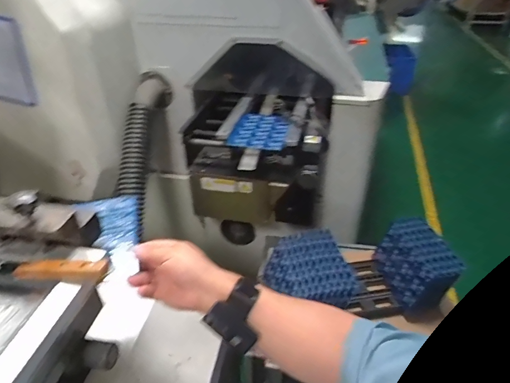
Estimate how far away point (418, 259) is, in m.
0.84
